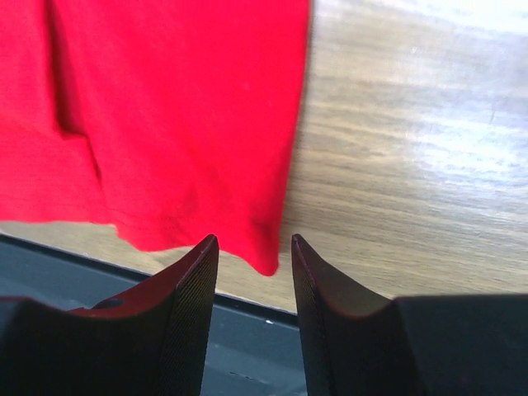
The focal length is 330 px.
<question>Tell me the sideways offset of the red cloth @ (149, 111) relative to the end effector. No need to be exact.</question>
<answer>5 centimetres left</answer>
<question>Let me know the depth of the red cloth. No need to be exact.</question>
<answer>about 17 centimetres</answer>
